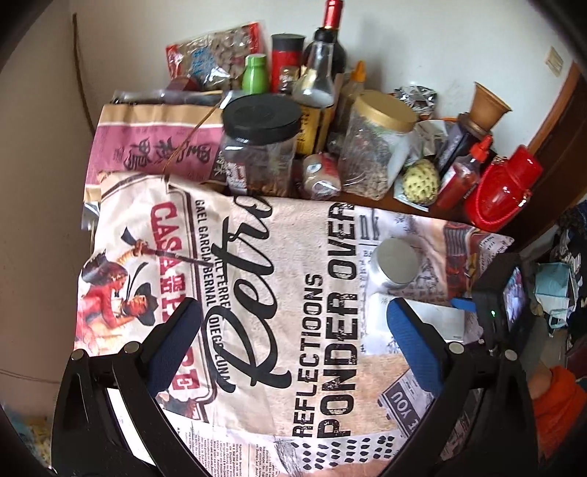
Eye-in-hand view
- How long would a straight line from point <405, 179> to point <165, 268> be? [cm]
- That's roughly 38.5cm.
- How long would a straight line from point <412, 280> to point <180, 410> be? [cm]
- That's roughly 33.2cm.
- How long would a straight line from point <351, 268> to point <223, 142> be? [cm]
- That's roughly 21.6cm.
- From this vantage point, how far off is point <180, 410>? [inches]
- 6.9in.
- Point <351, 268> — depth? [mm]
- 284mm or so.
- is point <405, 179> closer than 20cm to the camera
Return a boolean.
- false
